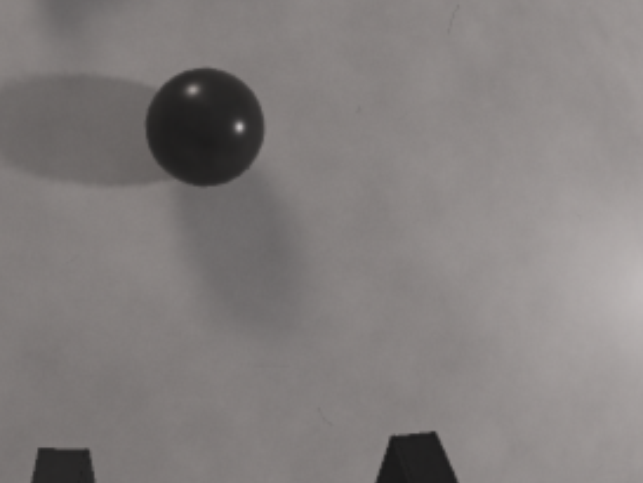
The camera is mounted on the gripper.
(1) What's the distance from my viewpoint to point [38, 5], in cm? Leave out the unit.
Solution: 19
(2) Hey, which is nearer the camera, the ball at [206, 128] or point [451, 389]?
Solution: ball at [206, 128]
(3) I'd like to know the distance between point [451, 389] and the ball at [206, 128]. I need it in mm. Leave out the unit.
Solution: 132
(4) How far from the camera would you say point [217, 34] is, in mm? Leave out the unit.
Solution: 207
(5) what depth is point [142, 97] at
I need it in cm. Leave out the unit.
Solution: 20
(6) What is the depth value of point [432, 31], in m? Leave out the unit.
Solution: 0.23
